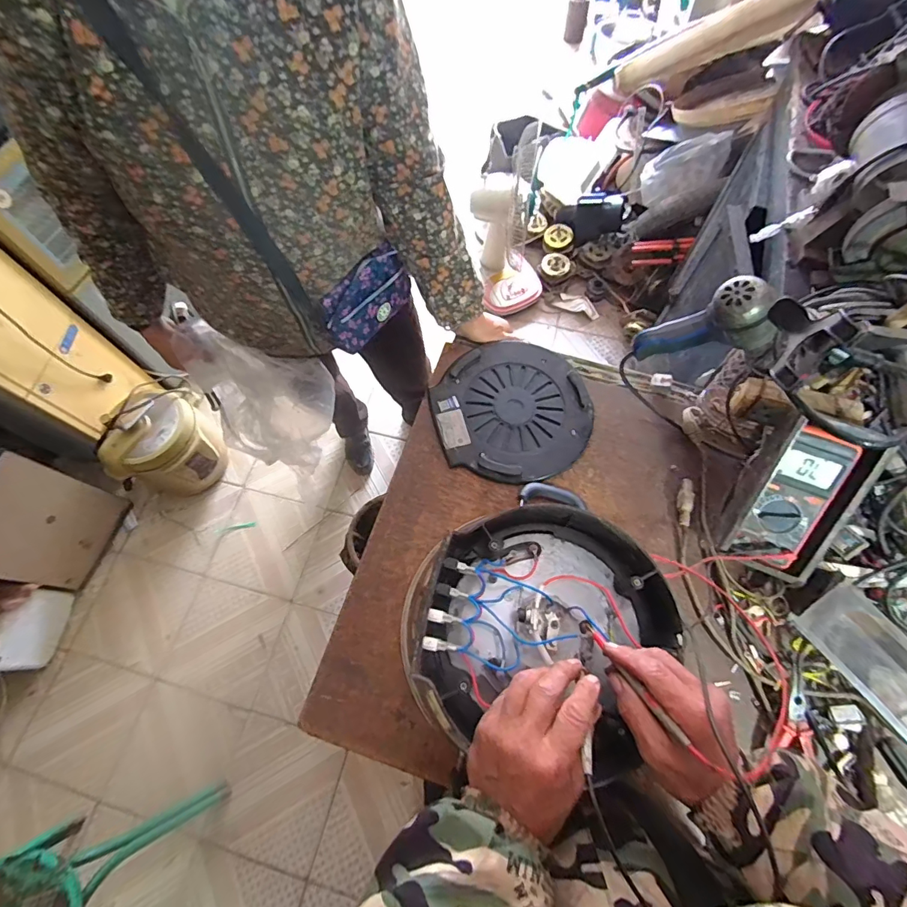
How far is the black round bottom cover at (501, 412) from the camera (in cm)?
70.3
